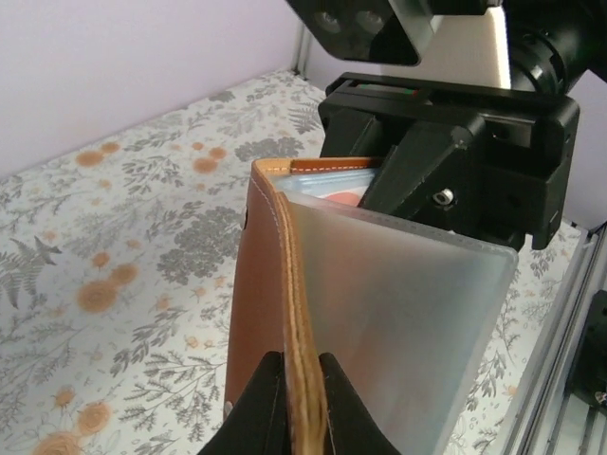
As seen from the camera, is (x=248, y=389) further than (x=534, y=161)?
No

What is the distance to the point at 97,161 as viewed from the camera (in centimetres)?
63.7

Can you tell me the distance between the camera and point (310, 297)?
0.107m

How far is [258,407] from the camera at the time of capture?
0.066 metres

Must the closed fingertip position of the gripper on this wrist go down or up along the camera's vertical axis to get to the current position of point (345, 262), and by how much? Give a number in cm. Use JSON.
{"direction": "up", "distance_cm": 2.5}

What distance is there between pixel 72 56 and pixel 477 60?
60.1 centimetres

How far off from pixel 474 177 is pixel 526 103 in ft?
0.094

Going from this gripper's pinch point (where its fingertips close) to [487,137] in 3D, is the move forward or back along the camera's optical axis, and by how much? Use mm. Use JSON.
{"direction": "forward", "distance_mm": 50}

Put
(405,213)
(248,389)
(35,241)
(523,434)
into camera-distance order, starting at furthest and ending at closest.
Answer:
(35,241), (523,434), (405,213), (248,389)

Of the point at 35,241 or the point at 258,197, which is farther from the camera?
the point at 35,241

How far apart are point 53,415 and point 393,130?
419mm

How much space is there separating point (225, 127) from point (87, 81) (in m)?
0.237

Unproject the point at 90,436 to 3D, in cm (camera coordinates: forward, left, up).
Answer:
(38.0, 20.2, -19.8)

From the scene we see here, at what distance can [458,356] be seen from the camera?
108 mm

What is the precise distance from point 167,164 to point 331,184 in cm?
58.4

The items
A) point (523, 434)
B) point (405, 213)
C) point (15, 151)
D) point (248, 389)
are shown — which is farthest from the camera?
point (15, 151)

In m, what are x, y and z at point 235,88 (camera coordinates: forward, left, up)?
(0.856, 0.143, 0.292)

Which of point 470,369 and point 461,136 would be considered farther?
point 461,136

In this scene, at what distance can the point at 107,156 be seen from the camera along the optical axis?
650mm

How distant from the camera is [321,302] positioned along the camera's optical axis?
4.19 inches

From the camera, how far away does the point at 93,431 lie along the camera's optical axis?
0.383 metres

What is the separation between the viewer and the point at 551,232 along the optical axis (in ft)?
0.525

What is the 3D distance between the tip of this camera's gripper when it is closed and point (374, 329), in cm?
2.3

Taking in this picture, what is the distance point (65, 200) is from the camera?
57.1 cm

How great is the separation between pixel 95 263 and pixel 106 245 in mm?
31

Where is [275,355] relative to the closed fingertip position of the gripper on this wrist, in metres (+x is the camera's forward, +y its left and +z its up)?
(-0.009, 0.005, 0.007)

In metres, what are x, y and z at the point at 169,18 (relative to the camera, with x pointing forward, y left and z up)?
(0.654, 0.217, 0.339)
